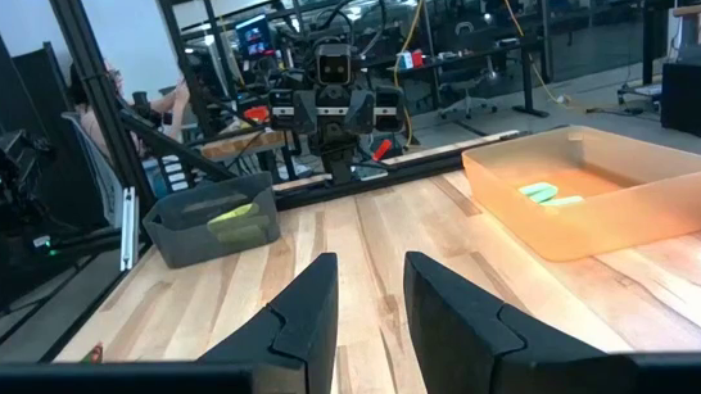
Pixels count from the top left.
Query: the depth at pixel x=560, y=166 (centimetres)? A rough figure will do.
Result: 65 centimetres.
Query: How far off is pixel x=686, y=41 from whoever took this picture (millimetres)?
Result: 3426 millimetres.
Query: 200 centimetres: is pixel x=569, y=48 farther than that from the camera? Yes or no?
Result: Yes.
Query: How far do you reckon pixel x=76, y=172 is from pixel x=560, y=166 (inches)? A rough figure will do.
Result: 145 inches.
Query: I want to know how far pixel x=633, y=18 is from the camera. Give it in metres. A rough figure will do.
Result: 4.49 metres.
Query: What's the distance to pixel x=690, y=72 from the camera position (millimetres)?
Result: 2941 millimetres.
